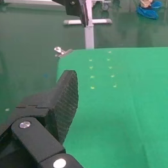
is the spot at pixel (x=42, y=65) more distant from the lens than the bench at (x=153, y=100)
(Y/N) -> Y
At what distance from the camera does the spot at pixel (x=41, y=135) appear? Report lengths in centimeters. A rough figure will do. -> Around 10 cm.
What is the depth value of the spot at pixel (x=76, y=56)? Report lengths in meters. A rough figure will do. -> Approximately 1.19 m.
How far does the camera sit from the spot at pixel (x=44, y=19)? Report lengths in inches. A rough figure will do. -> The depth is 110 in.
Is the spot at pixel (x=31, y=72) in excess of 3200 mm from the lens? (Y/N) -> N
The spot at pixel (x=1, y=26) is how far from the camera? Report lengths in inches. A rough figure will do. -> Estimated at 107 in.
